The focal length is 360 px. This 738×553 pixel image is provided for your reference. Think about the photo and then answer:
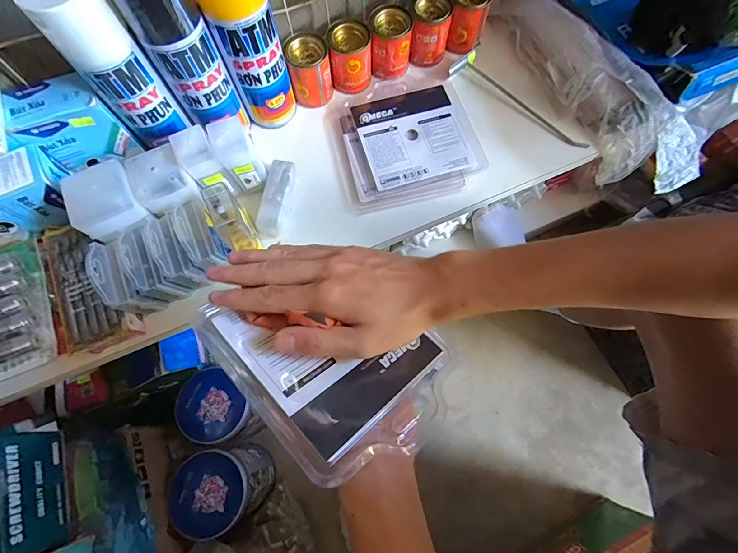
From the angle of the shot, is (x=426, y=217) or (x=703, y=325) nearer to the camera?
(x=703, y=325)

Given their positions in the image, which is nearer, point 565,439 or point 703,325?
point 703,325

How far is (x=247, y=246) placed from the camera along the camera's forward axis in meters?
0.42

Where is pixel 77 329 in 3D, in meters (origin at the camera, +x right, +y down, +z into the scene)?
(-0.303, 0.055, 0.377)

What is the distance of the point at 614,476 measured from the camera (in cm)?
65.6

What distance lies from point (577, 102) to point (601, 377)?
0.54 metres

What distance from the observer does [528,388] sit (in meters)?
0.72

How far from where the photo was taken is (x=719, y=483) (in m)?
0.30

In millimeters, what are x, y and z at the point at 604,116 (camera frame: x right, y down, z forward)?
(297, -202, 458)

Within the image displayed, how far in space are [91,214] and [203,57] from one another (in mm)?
192

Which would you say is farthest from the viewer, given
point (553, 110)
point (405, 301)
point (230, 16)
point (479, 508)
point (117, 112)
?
point (479, 508)

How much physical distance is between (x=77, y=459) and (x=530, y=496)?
2.308 feet

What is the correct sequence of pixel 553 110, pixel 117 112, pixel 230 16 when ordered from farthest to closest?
1. pixel 553 110
2. pixel 117 112
3. pixel 230 16

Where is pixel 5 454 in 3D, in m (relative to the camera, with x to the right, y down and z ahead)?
(-0.354, 0.174, 0.354)

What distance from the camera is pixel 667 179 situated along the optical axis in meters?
0.41

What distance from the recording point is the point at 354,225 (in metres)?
0.45

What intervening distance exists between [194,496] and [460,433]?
0.46 metres

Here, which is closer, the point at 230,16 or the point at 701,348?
the point at 701,348

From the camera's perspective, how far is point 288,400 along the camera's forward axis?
0.24 meters

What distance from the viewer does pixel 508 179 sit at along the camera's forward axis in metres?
0.47

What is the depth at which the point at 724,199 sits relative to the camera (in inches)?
22.25

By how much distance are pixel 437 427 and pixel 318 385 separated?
520 millimetres

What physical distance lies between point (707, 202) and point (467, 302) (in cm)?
58.2
